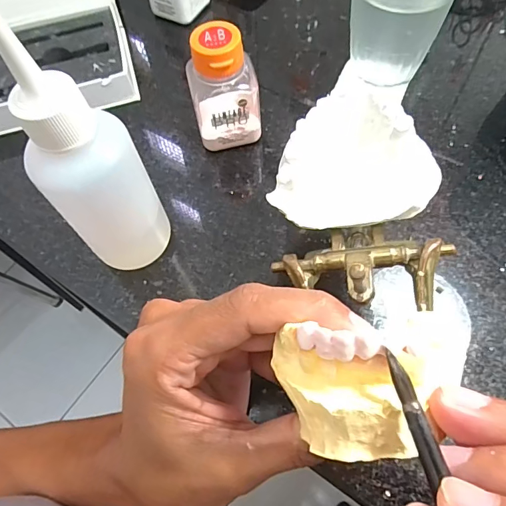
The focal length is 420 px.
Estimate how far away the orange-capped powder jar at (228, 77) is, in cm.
26.5
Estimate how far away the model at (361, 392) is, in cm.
11.7
